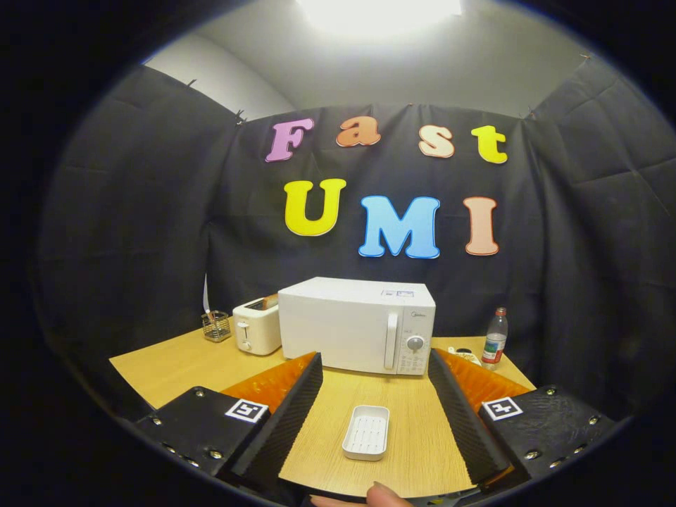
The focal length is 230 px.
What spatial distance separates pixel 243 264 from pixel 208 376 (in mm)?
733

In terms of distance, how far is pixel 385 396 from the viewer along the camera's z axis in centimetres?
41.9

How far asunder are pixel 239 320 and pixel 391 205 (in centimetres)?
77.8

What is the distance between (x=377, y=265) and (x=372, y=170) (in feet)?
1.65

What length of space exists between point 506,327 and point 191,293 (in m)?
1.36

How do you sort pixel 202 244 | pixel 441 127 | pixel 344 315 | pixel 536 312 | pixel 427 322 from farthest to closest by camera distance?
pixel 202 244, pixel 441 127, pixel 536 312, pixel 344 315, pixel 427 322

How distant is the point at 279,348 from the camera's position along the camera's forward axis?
0.68 meters

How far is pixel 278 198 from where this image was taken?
1.11 m

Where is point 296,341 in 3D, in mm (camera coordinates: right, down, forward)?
(-120, 269, 580)

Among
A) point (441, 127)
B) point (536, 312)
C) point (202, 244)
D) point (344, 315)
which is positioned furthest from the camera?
point (202, 244)

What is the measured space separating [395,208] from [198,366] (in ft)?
3.26

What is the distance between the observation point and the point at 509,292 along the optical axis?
0.79 metres

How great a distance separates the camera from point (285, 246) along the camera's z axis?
42.26 inches

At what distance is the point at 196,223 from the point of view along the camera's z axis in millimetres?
1081

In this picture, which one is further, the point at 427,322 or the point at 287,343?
the point at 287,343

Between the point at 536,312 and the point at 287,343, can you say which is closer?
the point at 287,343

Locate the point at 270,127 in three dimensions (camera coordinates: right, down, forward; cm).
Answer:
(-45.6, -88.3, 118.8)

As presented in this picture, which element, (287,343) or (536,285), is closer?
(287,343)

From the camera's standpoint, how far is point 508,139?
0.83 meters

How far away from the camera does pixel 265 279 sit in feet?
3.56

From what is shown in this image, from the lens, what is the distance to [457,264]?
2.839ft

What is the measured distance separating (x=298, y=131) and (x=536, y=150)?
1298 mm

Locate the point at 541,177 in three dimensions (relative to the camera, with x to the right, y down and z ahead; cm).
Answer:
(93.0, -43.7, 71.1)
